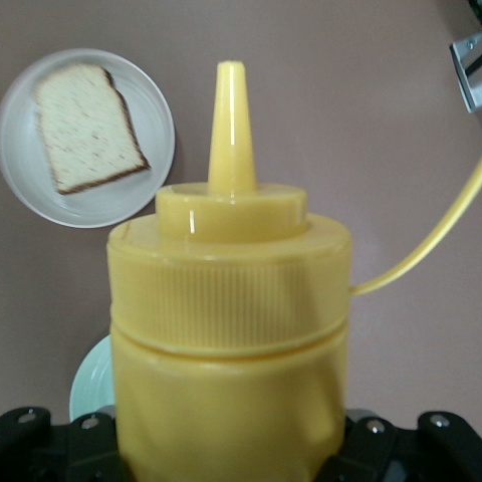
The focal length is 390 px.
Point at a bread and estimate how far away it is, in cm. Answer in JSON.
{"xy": [92, 150], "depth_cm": 44.2}
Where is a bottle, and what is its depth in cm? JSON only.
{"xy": [229, 280], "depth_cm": 7.1}
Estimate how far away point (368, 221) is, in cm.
45.9
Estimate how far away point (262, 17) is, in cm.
45.8
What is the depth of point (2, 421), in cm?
10.0
